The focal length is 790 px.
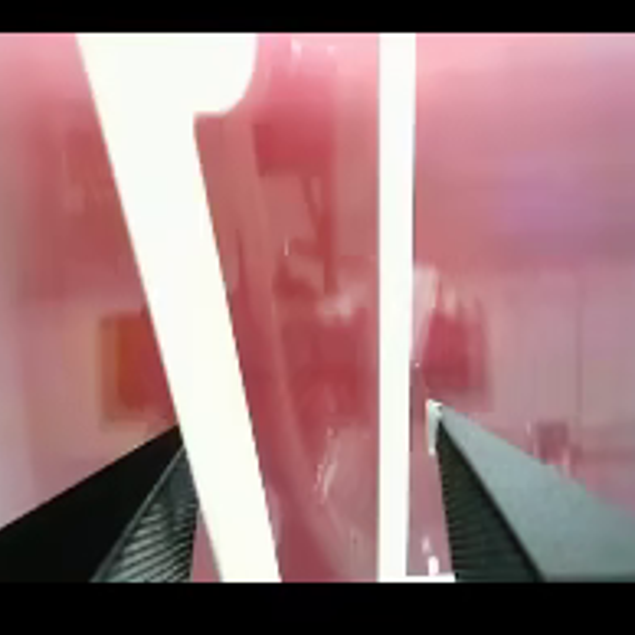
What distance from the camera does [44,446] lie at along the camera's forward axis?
0.603ft

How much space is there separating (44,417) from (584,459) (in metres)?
0.127

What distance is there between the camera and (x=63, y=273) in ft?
0.573

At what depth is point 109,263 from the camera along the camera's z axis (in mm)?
174

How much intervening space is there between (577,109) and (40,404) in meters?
0.136

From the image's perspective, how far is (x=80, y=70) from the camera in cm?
16.4

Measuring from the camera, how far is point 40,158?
0.554 feet

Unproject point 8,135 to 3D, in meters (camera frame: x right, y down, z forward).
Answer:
(-0.066, -0.039, 0.168)

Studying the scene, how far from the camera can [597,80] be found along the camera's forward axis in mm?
167

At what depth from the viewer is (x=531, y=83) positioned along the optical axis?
6.57 inches

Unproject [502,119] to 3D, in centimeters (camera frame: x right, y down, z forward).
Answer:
(3.9, -4.2, 16.9)

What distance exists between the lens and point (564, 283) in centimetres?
17.7

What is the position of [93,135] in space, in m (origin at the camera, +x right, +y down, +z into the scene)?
(-0.048, -0.039, 0.168)

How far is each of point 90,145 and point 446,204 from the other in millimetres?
78

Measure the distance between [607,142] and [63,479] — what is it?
14.5 centimetres

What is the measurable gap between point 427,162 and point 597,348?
58 mm

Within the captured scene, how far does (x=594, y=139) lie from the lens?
0.557ft

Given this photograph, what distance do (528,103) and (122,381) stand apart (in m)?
0.109
